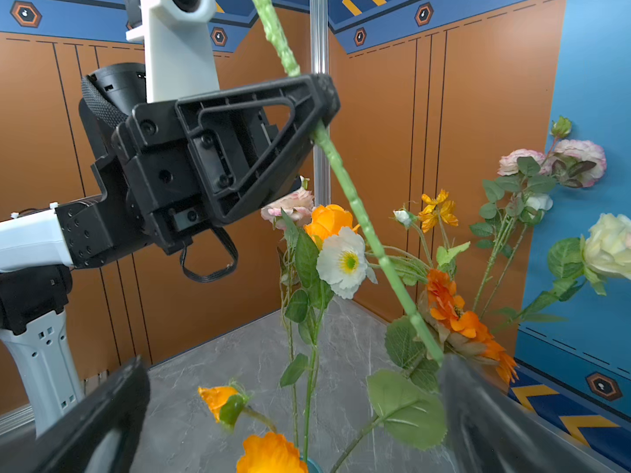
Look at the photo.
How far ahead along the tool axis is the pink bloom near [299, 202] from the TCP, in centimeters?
29.3 centimeters
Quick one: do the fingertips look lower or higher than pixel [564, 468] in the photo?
higher
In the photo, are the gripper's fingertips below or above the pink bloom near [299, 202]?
below
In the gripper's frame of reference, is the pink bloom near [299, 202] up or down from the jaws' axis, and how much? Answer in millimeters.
down 92 millimeters
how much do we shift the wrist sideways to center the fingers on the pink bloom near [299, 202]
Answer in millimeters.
right 12 millimeters
